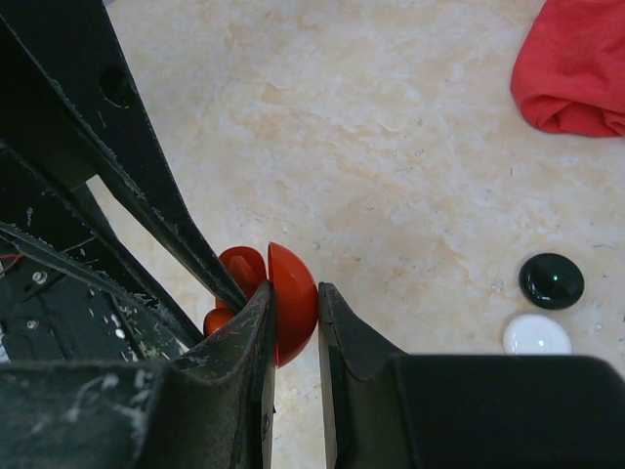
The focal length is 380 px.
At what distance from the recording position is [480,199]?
37.1 cm

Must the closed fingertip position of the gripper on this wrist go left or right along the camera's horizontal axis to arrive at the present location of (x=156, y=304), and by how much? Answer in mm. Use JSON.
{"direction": "left", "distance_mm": 40}

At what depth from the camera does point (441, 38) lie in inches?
17.53

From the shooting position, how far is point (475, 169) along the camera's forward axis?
1.254 feet

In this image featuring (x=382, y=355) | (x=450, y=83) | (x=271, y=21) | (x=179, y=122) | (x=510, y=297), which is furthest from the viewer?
(x=271, y=21)

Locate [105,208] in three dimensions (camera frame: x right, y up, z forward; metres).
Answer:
(-0.241, 0.034, 0.443)

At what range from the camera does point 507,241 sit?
13.89 inches

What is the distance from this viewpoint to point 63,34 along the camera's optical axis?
79 mm

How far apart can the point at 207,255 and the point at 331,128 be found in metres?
0.341

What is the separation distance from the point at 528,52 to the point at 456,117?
9.7 centimetres

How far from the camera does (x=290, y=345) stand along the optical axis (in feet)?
0.449

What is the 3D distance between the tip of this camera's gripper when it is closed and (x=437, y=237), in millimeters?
249

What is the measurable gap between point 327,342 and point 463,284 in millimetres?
288

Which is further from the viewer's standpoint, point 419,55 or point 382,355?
point 419,55

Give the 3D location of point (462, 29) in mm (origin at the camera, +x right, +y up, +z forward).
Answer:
(176, 244, 445)

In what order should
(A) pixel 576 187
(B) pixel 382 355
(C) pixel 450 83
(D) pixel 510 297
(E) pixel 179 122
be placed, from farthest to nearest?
(E) pixel 179 122, (C) pixel 450 83, (A) pixel 576 187, (D) pixel 510 297, (B) pixel 382 355

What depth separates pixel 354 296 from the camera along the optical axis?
0.359m

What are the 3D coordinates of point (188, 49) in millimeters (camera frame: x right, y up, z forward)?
(-166, 253, 510)

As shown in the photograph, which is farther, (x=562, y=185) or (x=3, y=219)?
(x=562, y=185)

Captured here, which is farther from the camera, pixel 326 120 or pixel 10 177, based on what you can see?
pixel 326 120

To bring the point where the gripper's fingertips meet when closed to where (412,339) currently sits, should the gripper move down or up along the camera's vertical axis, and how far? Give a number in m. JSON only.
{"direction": "down", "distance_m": 0.070}

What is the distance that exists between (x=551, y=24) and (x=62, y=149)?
0.455 metres

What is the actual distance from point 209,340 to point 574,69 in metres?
0.418

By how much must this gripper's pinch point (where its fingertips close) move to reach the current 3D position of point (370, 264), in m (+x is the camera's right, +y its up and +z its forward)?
(0.059, -0.005, 0.218)

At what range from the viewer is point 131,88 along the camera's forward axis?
3.62 inches

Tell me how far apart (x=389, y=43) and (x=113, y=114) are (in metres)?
0.441

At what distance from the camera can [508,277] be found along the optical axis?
34.2 centimetres
